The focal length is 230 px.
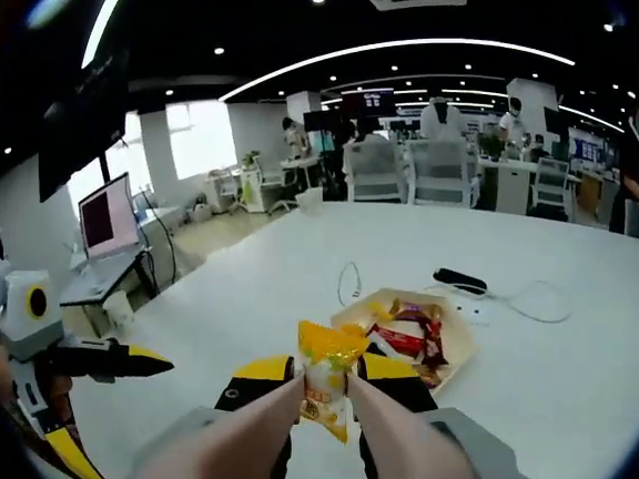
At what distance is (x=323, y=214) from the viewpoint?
0.927 metres

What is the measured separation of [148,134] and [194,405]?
5.096 m

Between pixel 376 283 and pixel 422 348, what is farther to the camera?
pixel 376 283

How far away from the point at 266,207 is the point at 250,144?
2.660 meters

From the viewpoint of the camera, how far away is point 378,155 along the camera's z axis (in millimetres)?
1853

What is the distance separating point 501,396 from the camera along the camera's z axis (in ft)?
0.578

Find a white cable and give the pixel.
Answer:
(507, 299)

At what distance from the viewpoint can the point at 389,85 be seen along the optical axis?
505.6cm

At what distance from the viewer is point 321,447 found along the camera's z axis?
184 millimetres

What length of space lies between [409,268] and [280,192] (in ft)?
12.099

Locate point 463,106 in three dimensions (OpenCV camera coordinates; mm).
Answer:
(3808, -3615, 4684)

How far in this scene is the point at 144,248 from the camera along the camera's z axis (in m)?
0.562

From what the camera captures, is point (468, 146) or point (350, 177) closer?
point (468, 146)

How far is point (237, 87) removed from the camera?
4.149 m

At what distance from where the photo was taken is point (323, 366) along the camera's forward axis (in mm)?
102

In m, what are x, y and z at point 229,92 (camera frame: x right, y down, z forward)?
(-2.019, -3.265, 4.176)

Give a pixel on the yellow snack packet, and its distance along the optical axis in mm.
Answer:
[326, 384], 99 mm

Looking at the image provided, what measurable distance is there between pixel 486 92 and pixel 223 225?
22.065 feet

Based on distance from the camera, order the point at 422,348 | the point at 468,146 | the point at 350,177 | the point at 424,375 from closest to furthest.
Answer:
the point at 424,375 < the point at 422,348 < the point at 468,146 < the point at 350,177
